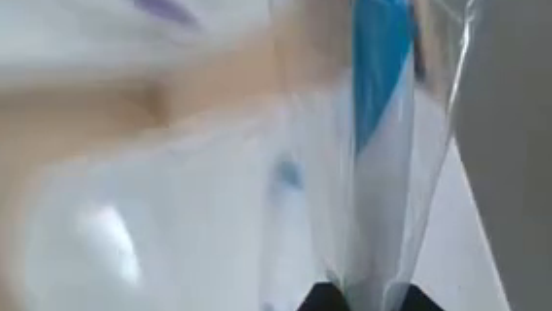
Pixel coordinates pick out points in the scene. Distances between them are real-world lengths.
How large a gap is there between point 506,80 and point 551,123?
0.169 metres

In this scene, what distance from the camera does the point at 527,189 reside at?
152.0cm

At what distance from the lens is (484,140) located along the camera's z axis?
59.00 inches

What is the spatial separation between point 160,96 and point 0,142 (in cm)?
6.1

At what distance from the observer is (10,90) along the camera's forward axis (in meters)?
0.233

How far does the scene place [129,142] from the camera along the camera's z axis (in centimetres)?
24.8

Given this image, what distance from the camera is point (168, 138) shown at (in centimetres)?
25.4

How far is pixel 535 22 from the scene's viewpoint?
5.365 feet

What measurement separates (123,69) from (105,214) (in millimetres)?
56

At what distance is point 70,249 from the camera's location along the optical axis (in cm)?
23.0

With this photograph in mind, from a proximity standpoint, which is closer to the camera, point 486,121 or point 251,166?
point 251,166

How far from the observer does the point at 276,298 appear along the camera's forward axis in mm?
250

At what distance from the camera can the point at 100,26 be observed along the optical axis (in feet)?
0.805

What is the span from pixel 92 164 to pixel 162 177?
26mm

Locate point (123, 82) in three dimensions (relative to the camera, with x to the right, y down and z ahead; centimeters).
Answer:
(-5.9, -2.8, 25.1)

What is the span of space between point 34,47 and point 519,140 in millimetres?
1477

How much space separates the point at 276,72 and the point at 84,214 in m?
0.101

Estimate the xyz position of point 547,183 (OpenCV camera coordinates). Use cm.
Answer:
(68.0, 7.1, 154.8)

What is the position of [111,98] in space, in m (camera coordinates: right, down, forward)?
(-0.063, -0.022, 0.248)
